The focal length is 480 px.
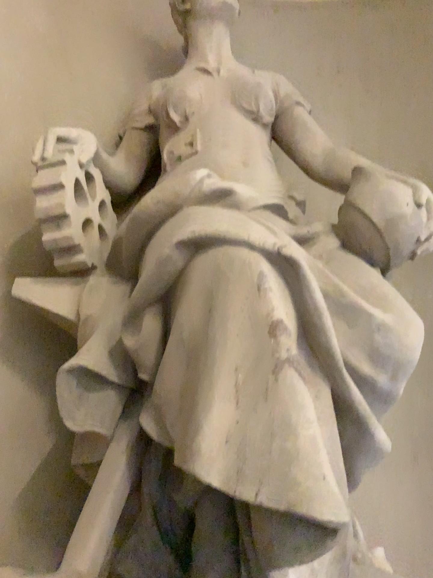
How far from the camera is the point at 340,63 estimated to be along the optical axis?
3.31 m

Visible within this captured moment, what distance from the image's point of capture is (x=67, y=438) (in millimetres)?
2084

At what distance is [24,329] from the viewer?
209 cm

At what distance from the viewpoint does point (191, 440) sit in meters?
1.03

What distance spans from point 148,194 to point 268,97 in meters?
1.08

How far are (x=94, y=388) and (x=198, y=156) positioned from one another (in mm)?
1107

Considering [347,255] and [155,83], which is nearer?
[347,255]

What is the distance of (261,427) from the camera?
3.19 feet

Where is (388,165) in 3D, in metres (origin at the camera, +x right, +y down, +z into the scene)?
(1.05, -0.75, 2.97)

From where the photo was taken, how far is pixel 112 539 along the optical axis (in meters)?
1.47

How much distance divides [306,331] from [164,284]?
15.6 inches

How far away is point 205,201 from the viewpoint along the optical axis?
1.57 meters

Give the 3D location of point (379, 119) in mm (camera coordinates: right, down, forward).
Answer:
(1034, -1073, 3094)

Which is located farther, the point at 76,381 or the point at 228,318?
the point at 76,381

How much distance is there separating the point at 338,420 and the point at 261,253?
21.1 inches

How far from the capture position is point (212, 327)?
1105 millimetres

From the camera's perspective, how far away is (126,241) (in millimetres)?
1656

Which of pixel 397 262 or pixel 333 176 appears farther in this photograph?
pixel 333 176

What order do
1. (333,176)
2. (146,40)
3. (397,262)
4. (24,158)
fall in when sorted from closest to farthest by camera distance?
(397,262), (333,176), (24,158), (146,40)

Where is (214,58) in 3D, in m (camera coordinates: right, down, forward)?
(-0.02, -1.15, 2.44)

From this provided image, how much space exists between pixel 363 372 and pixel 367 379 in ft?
0.08

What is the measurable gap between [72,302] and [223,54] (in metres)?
1.54

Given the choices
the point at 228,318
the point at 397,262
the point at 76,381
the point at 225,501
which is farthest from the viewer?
the point at 397,262
